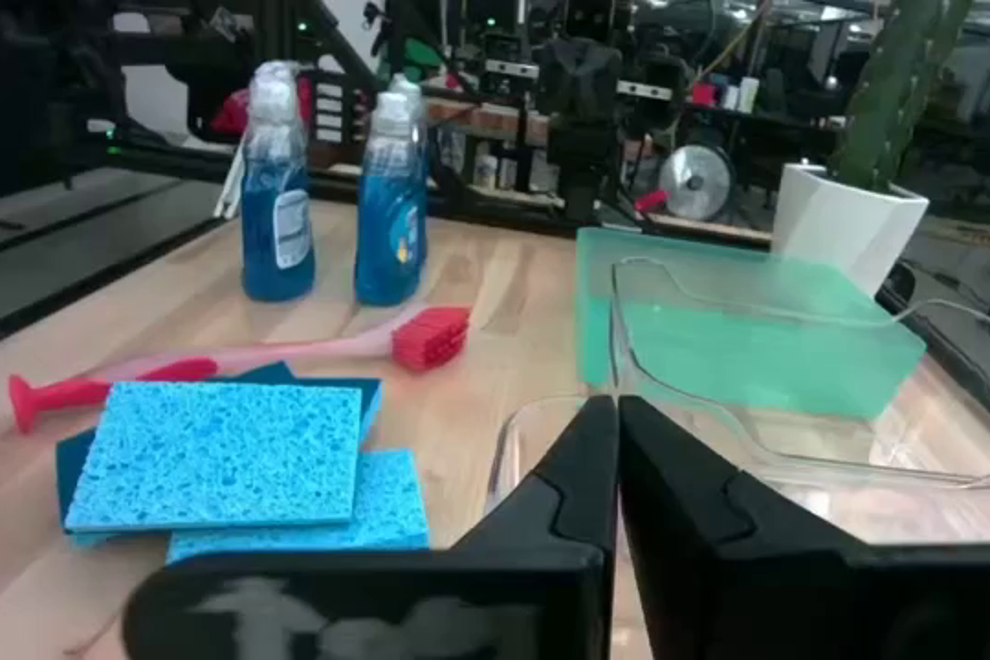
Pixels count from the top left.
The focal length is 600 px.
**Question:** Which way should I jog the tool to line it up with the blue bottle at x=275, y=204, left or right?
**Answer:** left

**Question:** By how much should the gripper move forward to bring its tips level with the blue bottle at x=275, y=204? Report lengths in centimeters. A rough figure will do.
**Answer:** 35

